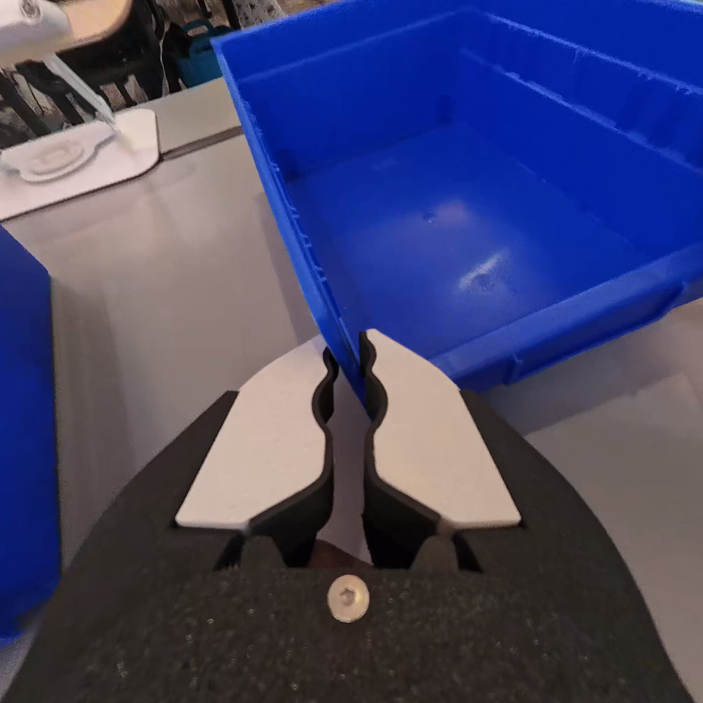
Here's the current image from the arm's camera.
The actual distance between the spot at (7, 478) and the spot at (63, 57) is close to 1.807 metres.
Looking through the camera, the spot at (691, 424) is about 0.165 metres away.
The camera is separated from the spot at (63, 57) by 1.275 metres.
Depth comparison of the spot at (348, 96) and the spot at (7, 478): the farther is the spot at (348, 96).
